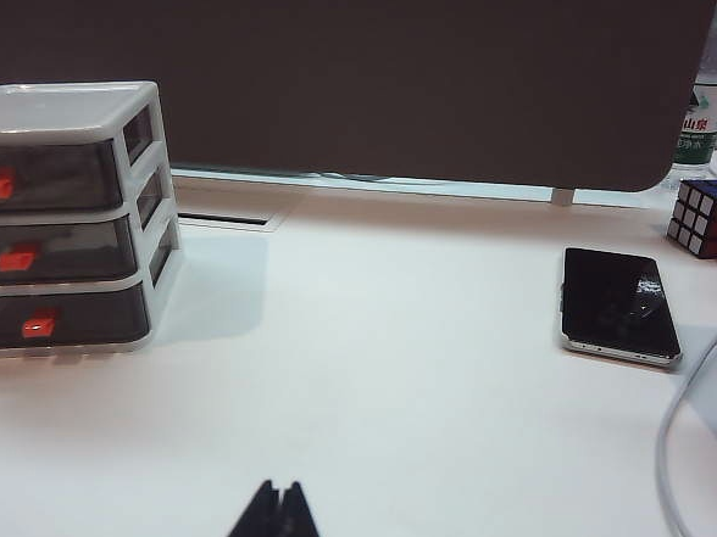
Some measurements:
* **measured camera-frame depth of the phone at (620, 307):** 42.0 centimetres.
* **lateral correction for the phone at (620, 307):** Right: 21.8 centimetres.
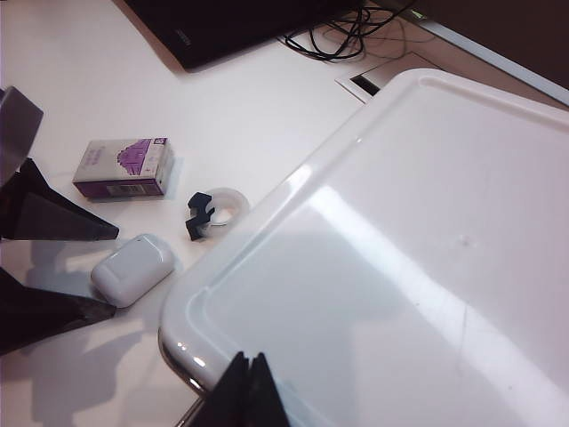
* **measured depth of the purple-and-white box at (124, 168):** 35.8 centimetres.
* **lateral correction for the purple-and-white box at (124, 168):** Left: 14.3 centimetres.
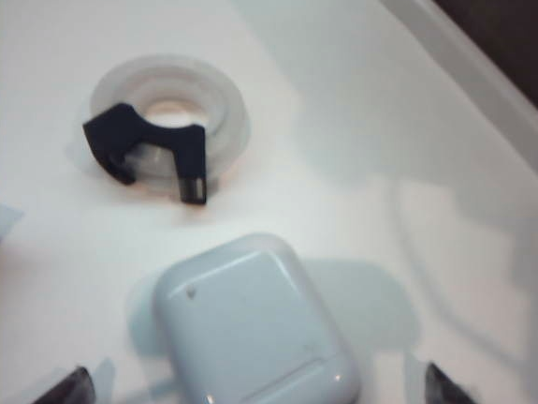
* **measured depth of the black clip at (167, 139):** 13.1 centimetres.
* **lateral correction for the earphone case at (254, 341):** Left: 0.2 centimetres.
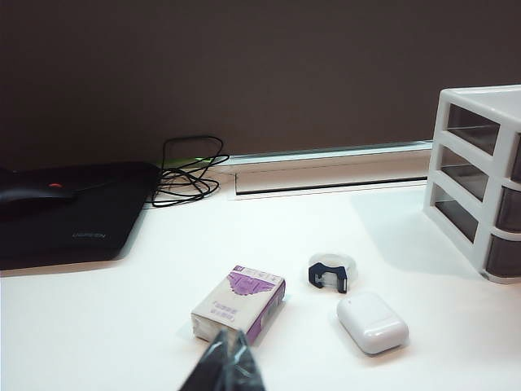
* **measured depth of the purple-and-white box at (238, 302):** 31.3 centimetres.
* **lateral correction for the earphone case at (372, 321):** Right: 9.2 centimetres.
